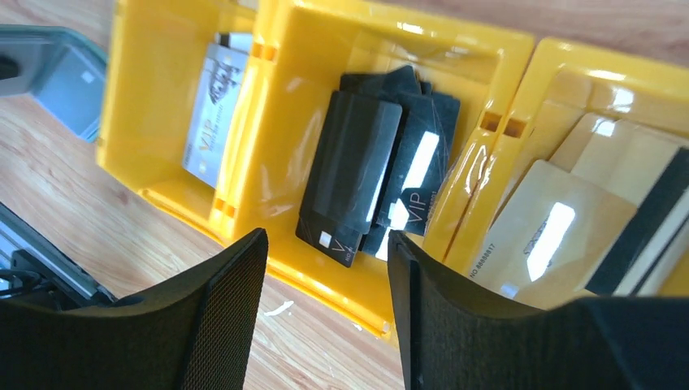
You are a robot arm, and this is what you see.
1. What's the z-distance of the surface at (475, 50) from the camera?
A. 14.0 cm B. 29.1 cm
A
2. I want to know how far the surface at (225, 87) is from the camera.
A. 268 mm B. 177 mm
A
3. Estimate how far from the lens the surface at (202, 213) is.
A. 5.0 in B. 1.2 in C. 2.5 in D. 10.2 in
D
